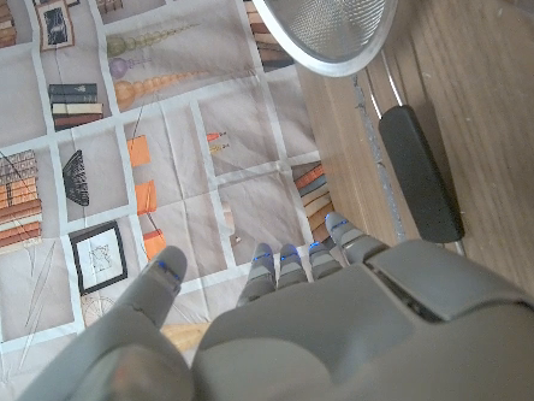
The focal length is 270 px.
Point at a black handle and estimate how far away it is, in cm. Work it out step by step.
Pixel: (420, 170)
Edges: (400, 184), (438, 169)
Size in pixels = sqrt((438 - 400)^2 + (184 - 169)^2) = 41 px
Real size ≈ 2.6 cm
Distance = focal length * real size / size in pixels = 270 * 2.6 / 41 = 17.1 cm
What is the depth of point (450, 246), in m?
0.183
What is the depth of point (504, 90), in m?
0.121
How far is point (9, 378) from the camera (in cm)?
48.6
